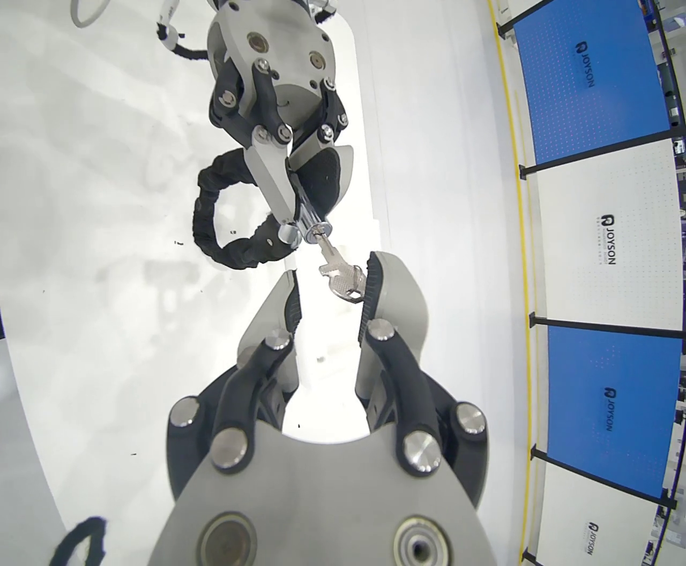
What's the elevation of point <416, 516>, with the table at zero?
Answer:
41.3 cm.
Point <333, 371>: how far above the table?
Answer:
2.8 cm.
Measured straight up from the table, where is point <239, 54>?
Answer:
30.5 cm.
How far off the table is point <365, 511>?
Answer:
40.6 cm.
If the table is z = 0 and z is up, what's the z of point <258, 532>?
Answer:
39.6 cm.
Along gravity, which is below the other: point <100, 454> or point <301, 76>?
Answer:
Point <100, 454>.
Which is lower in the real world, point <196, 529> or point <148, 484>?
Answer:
Point <148, 484>.
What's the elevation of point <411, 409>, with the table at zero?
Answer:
40.0 cm.
